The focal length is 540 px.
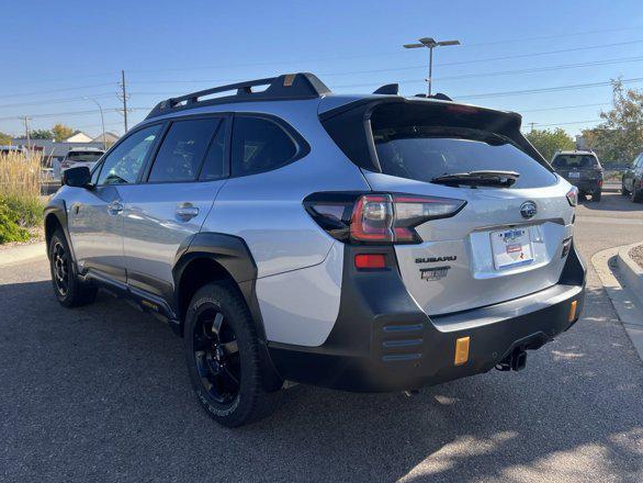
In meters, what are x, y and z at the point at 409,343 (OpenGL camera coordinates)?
(0.38, -0.44, -2.32)

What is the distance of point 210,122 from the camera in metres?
3.49

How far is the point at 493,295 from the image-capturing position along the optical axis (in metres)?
2.69

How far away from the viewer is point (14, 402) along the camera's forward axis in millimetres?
3388

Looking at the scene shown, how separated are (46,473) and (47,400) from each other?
0.89 m

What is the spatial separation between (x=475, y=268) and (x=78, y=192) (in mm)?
3839

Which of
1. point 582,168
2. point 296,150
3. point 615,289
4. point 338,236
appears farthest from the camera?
point 582,168

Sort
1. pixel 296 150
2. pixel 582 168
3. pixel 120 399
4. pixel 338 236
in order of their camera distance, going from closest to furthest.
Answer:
pixel 338 236 → pixel 296 150 → pixel 120 399 → pixel 582 168

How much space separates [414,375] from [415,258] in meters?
0.52

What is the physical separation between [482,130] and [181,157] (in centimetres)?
196

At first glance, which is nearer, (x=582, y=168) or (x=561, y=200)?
(x=561, y=200)

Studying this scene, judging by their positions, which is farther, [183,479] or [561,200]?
[561,200]

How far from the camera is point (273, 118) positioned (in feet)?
9.82

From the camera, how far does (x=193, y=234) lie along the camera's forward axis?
314 centimetres

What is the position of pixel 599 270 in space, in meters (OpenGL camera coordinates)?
(3.70, -0.39, -7.19)

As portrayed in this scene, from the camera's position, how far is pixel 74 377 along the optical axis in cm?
378

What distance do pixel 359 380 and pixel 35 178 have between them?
31.8ft

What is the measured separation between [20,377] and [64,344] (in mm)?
667

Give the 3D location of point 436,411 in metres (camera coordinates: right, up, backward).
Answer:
(0.70, -1.04, -3.30)

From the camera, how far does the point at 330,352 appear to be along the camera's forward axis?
7.89ft

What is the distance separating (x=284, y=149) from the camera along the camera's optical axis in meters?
2.85

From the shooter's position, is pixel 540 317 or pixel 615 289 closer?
pixel 540 317

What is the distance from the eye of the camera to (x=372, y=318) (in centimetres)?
227
